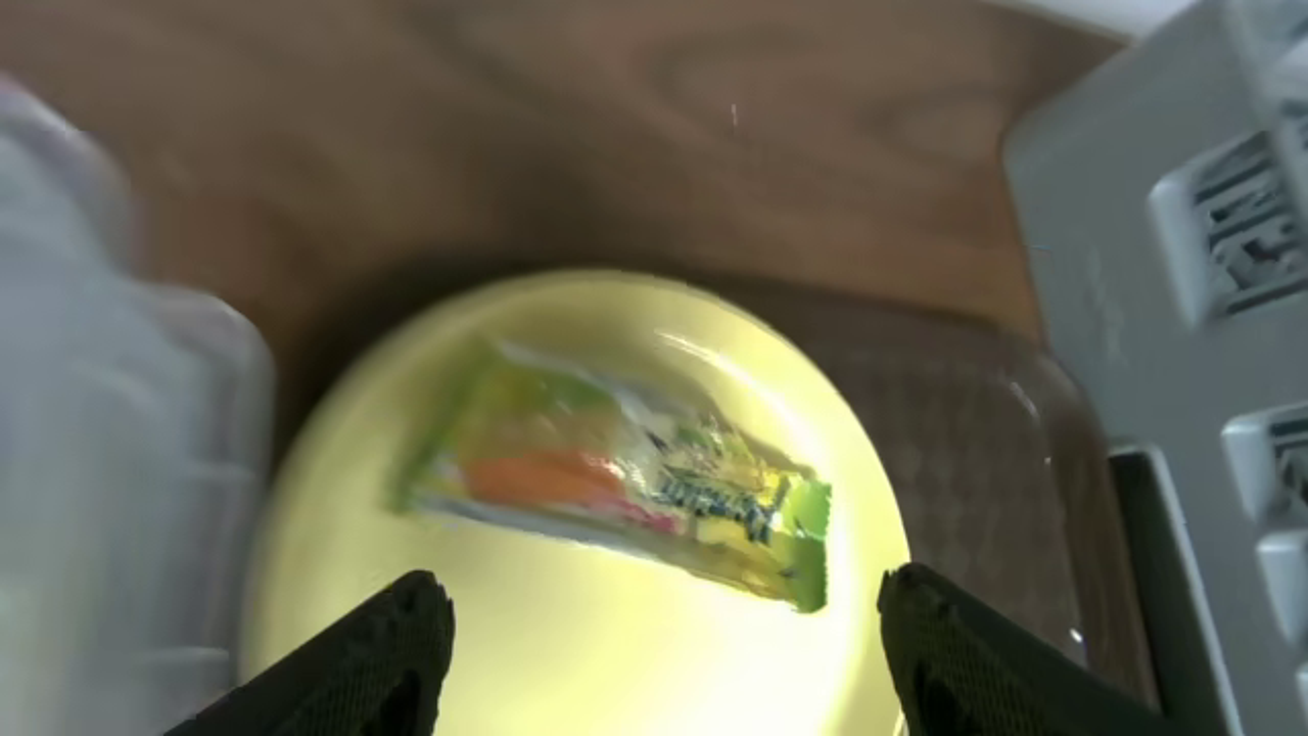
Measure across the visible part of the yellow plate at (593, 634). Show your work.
Actual size: about 18.0 cm
Edges: (270, 502), (896, 502)
Size in pixels = 896 - 270 = 626 px
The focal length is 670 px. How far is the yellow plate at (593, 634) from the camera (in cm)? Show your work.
Distance from the camera = focal length * actual size / size in pixels = 670 * 18.0 / 626 = 19.3 cm
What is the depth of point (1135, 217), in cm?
26.1
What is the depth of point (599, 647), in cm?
19.3
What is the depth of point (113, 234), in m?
0.182
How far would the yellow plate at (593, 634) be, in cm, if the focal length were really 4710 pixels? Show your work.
Distance from the camera = focal length * actual size / size in pixels = 4710 * 18.0 / 626 = 135.4 cm
